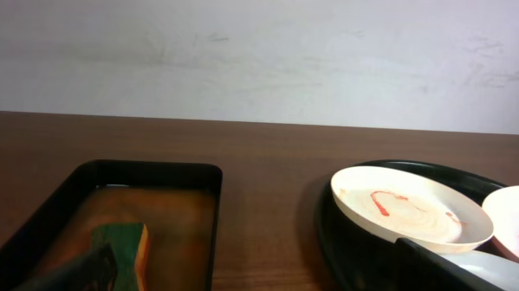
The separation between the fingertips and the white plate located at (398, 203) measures 344mm.
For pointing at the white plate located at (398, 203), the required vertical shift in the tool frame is down.
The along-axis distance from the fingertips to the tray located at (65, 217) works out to 188mm.
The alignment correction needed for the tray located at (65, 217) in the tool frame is 220mm left and 135mm down.
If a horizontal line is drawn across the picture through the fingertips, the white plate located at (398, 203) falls above it.
